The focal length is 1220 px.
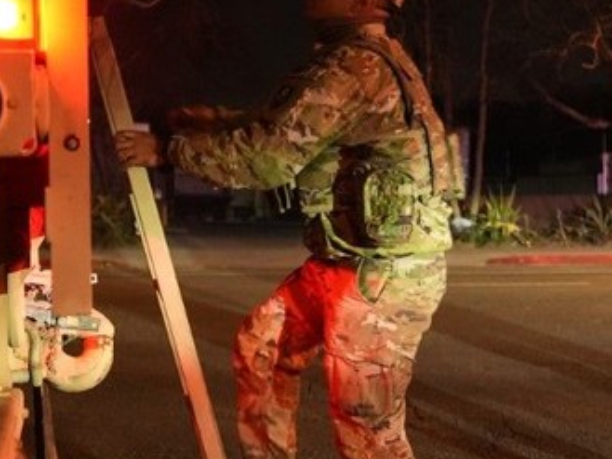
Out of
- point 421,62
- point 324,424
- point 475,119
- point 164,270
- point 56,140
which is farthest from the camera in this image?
point 475,119

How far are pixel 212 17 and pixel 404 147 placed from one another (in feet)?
85.2

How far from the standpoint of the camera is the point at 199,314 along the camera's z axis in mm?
12133

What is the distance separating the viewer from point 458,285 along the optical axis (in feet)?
48.5

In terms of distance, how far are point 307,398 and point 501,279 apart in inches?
345

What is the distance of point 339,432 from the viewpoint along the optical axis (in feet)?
12.6

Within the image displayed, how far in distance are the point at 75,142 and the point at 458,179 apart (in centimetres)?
195

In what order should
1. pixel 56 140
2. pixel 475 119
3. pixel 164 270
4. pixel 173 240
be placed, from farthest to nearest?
pixel 475 119, pixel 173 240, pixel 164 270, pixel 56 140

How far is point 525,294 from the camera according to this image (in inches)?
538

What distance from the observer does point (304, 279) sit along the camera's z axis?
4255mm

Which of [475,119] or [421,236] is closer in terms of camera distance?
[421,236]

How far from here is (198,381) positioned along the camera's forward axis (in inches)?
146

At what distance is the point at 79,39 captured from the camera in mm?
2232

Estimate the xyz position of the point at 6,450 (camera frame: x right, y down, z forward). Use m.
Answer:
(-0.51, 0.38, 2.07)

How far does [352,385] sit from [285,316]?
655 millimetres

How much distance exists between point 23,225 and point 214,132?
2.09 ft

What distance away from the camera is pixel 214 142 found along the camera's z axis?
11.5 feet

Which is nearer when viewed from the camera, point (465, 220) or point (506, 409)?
point (506, 409)

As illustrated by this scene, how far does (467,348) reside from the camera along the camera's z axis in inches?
382

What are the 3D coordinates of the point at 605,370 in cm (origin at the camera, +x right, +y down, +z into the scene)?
(200, 96, 871)

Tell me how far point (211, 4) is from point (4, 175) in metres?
26.2

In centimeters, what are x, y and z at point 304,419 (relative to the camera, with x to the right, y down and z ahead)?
(-2, 103, 675)

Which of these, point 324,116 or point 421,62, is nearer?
point 324,116
